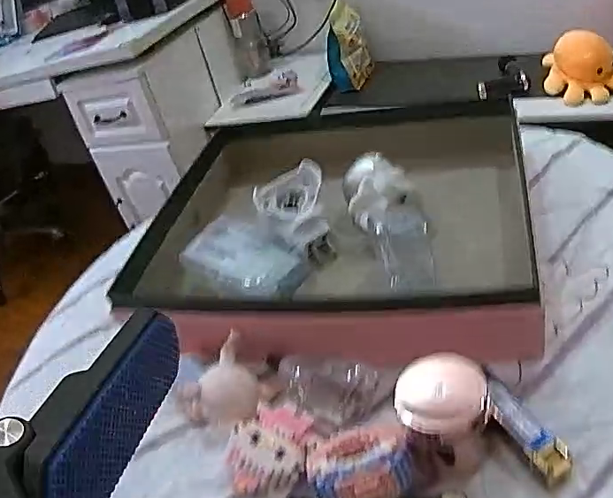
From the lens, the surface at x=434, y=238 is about 0.404 metres away.
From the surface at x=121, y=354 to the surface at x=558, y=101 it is 1.208 metres.
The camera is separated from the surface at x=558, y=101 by 1.092 metres.
